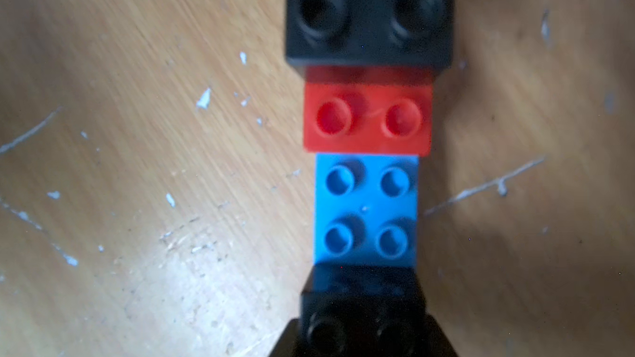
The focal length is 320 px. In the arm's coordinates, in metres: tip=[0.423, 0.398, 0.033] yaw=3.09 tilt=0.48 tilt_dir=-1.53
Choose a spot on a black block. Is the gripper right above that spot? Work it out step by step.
Black block: at (383, 306)
Spot straight below the gripper: (353, 334)
Error right in the image ≈ 0.008 m
Error up in the image ≈ 0.016 m
Image right, in the arm's axes = (cos(yaw), sin(yaw)) = (cos(3.09), sin(3.09)) = (-0.999, 0.052)
Image up, in the arm's axes = (-sin(yaw), cos(yaw)) = (-0.052, -0.999)
Move = error right · image right + error up · image up = 0.008 · (-0.999, 0.052) + 0.016 · (-0.052, -0.999) = (-0.009, -0.016) m
Goal = tip + move = (0.423, 0.398) + (-0.009, -0.016) = (0.414, 0.382) m
Length of the move = √((-0.009)² + (-0.016)²) = 0.018 m
Lined up (within 0.02 m)? 0.018 < 0.02, so yes
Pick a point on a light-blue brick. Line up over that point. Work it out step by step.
Light-blue brick: at (364, 184)
Spot straight below the gripper: (353, 334)
Error right in the image ≈ 0.004 m
Error up in the image ≈ 0.042 m
Image right, in the arm's axes = (cos(yaw), sin(yaw)) = (cos(3.09), sin(3.09)) = (-0.999, 0.052)
Image up, in the arm's axes = (-sin(yaw), cos(yaw)) = (-0.052, -0.999)
Move = error right · image right + error up · image up = 0.004 · (-0.999, 0.052) + 0.042 · (-0.052, -0.999) = (-0.006, -0.042) m
Goal = tip + move = (0.423, 0.398) + (-0.006, -0.042) = (0.417, 0.356) m
Length of the move = √((-0.006)² + (-0.042)²) = 0.042 m
Lined up already (within 0.02 m)? 0.042 ≥ 0.02, so no
